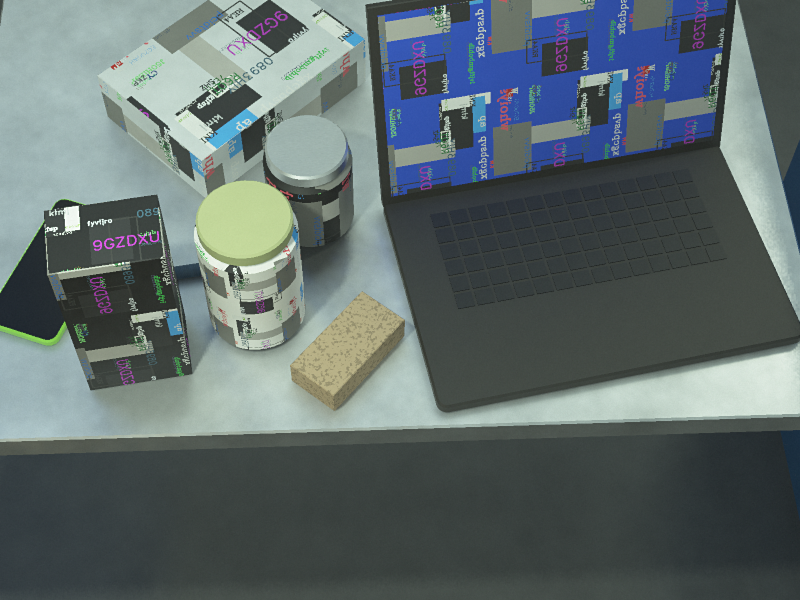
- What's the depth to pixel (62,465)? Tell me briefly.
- Roughly 6.1 feet.
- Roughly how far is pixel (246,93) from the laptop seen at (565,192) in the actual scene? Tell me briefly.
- They're about 1.1 feet apart.
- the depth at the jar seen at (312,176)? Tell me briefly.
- It's roughly 4.0 feet from the lens.
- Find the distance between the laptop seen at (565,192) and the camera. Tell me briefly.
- The laptop seen at (565,192) sits about 4.4 feet away.
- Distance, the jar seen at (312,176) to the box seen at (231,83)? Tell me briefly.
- Around 0.6 feet.
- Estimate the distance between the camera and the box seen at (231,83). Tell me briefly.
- That's 4.4 feet.
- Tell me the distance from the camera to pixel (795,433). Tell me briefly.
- Pixel (795,433) sits about 6.0 feet away.
